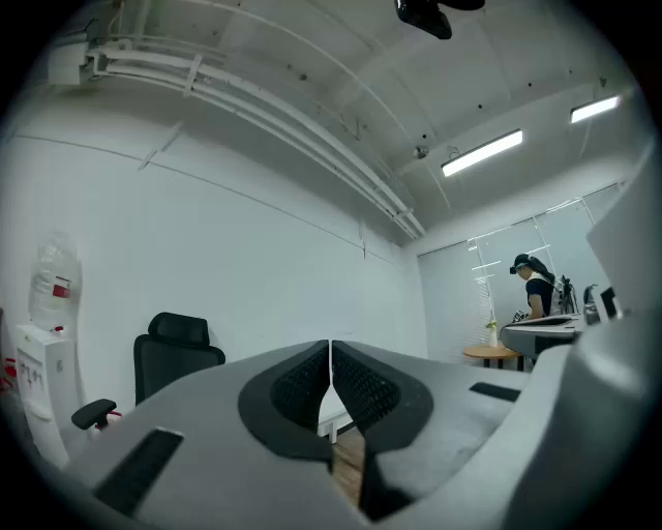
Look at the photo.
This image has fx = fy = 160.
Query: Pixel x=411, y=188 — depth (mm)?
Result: About 2875 millimeters
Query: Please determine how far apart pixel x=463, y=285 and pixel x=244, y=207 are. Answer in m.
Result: About 3.183 meters
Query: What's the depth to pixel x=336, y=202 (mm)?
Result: About 2071 millimeters
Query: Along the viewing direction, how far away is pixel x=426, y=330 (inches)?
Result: About 94.3 inches
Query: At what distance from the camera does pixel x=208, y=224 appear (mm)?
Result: About 945 millimeters
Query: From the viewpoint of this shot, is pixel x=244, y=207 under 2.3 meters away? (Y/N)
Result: Y
